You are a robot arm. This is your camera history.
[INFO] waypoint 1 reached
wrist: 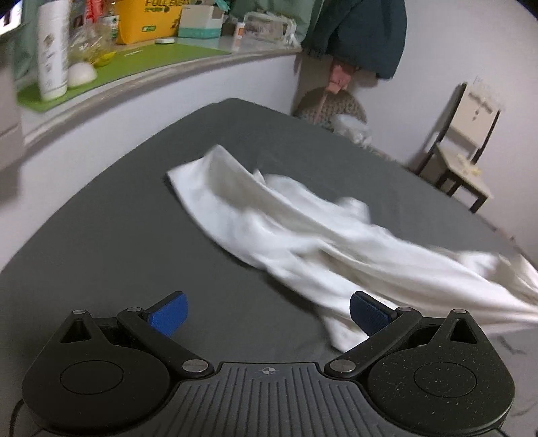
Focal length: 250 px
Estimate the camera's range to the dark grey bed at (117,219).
30.4 cm
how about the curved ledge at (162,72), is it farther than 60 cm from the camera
No
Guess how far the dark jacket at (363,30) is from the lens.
86.9 cm
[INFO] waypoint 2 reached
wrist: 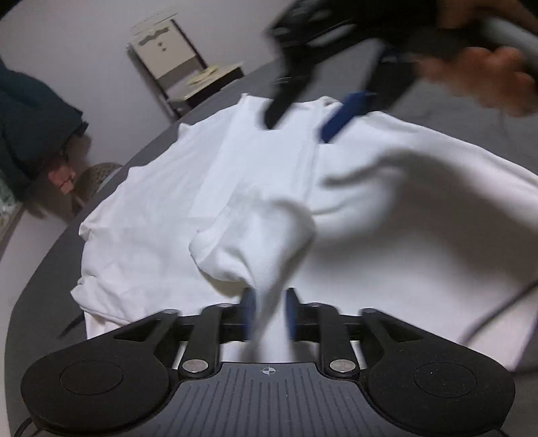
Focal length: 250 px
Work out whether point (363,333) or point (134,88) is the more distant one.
Point (134,88)
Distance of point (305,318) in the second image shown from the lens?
9.6 cm
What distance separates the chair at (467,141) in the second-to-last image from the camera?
119.0 cm
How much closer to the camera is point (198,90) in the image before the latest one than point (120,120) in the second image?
76.6 cm
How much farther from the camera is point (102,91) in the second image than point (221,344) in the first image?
89.5 cm
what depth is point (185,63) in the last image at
130.7 cm
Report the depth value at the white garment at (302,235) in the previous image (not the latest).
32.0 cm
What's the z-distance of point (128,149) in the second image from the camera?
142.8 cm
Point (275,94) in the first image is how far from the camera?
113.1 cm
